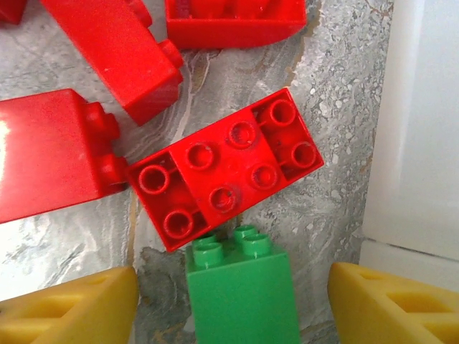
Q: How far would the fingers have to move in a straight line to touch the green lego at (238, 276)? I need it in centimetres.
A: 1.1 cm.
